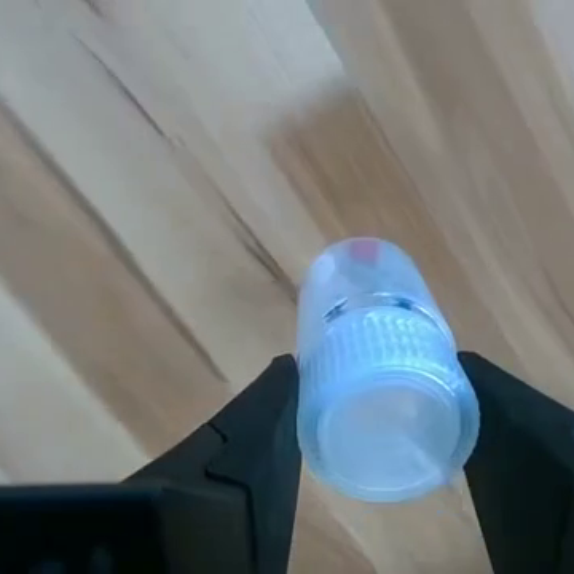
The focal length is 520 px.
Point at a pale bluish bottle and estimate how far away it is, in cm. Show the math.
Location: (388, 407)
Edge pixels: (300, 369), (461, 369)
Size in the image = 461 - 300 = 161 px
True size ≈ 2.8 cm
Distance from the camera = focal length · true size / size in the image = 520 · 2.8 / 161 = 9.0 cm
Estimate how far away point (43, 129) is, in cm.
15.6
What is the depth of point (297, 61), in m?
0.148
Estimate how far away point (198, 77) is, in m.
0.150
